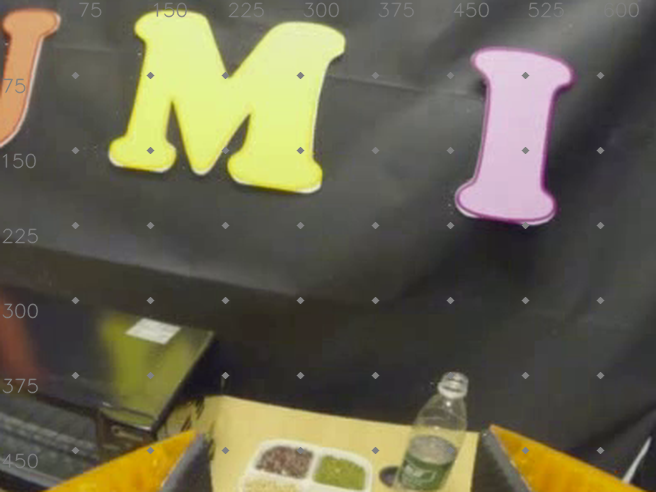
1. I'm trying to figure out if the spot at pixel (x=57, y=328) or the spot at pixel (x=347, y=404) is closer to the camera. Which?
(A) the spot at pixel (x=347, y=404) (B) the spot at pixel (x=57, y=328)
B
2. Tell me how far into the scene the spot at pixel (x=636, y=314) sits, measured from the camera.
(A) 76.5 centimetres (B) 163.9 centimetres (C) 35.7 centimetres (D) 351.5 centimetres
A
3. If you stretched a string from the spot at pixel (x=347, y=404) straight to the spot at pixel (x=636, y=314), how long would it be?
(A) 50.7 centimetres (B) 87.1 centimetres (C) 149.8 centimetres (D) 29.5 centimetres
A
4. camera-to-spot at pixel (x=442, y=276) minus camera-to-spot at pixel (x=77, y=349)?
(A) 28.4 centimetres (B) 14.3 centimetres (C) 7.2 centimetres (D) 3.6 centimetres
A
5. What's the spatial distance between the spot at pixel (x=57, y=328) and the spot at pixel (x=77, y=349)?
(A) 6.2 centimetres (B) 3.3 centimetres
A
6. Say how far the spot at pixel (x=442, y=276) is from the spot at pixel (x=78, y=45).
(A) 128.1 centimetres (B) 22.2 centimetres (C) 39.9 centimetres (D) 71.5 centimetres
D
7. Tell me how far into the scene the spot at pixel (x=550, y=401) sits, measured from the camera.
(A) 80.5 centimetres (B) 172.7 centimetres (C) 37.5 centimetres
A
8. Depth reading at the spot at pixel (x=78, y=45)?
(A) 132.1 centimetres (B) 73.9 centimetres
B
